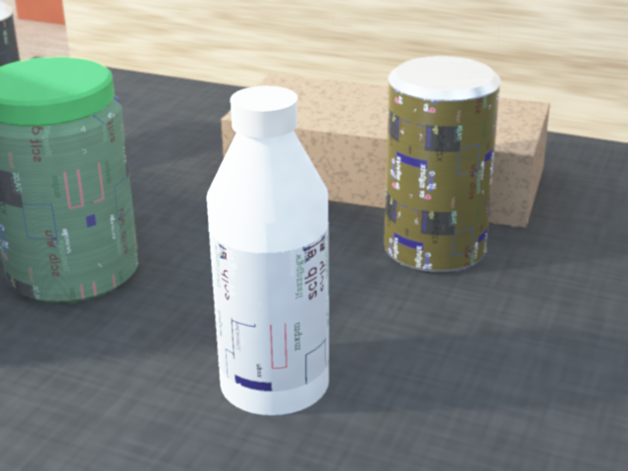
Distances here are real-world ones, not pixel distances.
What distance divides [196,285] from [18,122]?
0.488 feet

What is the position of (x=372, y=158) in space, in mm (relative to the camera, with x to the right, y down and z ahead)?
(40, -53, 686)

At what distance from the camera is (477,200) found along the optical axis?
1.978ft

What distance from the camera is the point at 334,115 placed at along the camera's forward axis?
2.333ft

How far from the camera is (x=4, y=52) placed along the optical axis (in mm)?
677

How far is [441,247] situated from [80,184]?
21.8 cm

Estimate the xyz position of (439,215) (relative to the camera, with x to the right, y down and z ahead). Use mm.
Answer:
(75, -12, 600)

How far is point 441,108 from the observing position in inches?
22.30

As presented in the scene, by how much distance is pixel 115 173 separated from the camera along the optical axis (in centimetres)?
57.7

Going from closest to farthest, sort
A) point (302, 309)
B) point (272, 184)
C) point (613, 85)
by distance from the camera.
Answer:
1. point (272, 184)
2. point (302, 309)
3. point (613, 85)

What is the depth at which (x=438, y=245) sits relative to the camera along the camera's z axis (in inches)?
24.01

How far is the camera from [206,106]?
0.874 metres

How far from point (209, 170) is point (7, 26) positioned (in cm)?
18.0

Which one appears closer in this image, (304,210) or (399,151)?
(304,210)

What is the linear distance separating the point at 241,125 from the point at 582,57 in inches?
19.41

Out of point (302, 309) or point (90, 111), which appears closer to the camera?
point (302, 309)

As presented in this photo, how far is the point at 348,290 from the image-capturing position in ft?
1.995

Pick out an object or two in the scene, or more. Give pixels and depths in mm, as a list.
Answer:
- can [440, 162]: 583 mm
- jar [64, 182]: 555 mm
